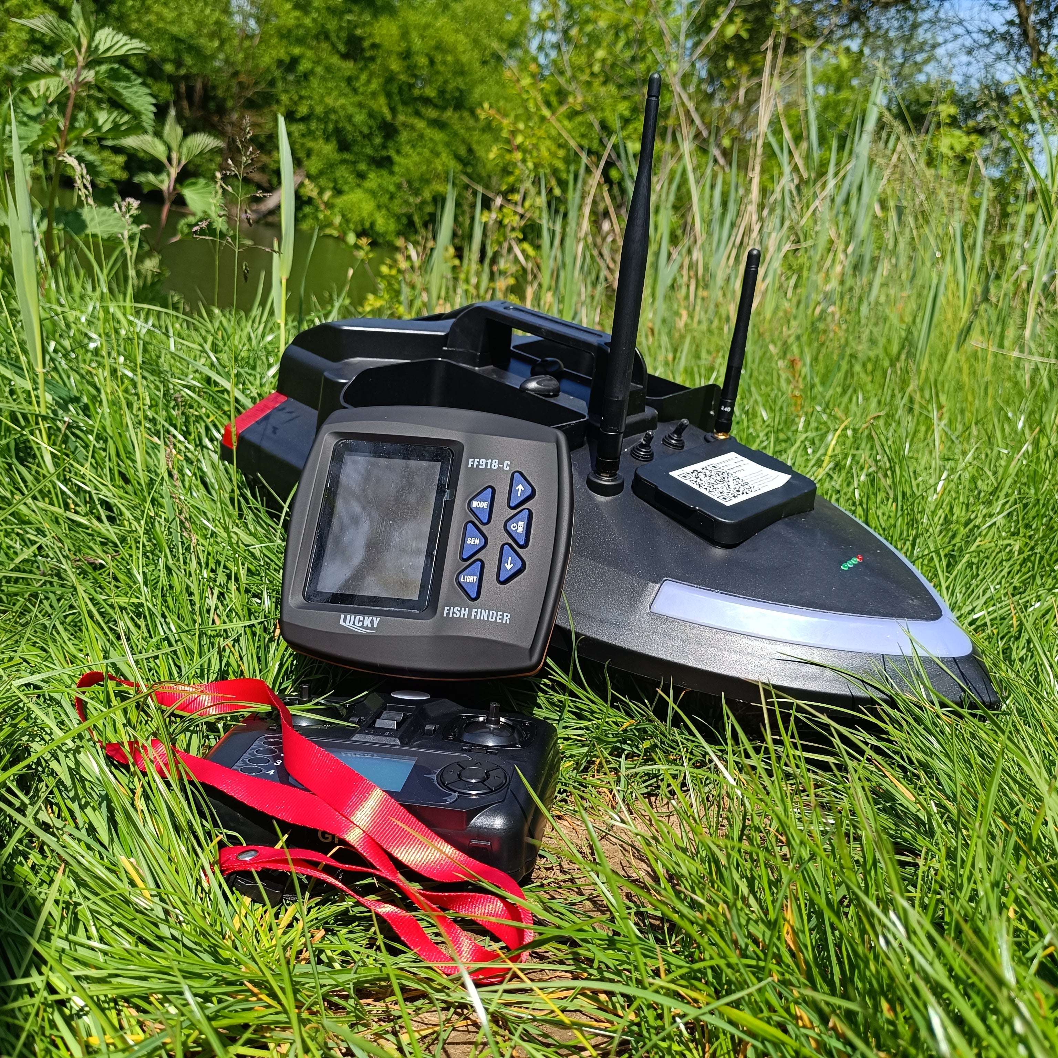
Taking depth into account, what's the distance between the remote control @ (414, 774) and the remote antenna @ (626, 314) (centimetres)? Roughly 24.4 cm
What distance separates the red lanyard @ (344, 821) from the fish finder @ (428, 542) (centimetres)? Roughly 14.8 cm
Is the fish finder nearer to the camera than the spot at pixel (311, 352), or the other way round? The fish finder
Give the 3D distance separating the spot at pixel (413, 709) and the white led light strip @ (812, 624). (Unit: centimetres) Roughly 19.5 cm
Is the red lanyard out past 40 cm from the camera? Yes
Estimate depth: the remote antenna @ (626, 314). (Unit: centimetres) Roughly 67.2 cm
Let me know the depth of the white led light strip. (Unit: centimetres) Roughly 66.1 cm
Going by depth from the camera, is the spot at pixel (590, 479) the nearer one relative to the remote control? No
